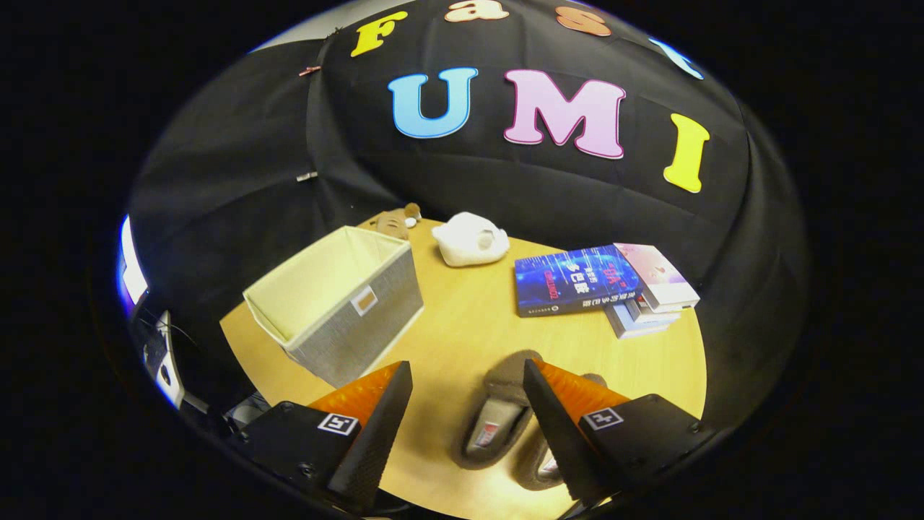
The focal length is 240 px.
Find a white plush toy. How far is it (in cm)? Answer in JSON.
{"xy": [473, 243], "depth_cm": 54.2}
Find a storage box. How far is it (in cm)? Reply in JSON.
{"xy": [335, 304], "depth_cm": 26.0}
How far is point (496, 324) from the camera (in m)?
0.446
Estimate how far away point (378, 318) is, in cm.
34.9
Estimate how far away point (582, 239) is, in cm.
71.1
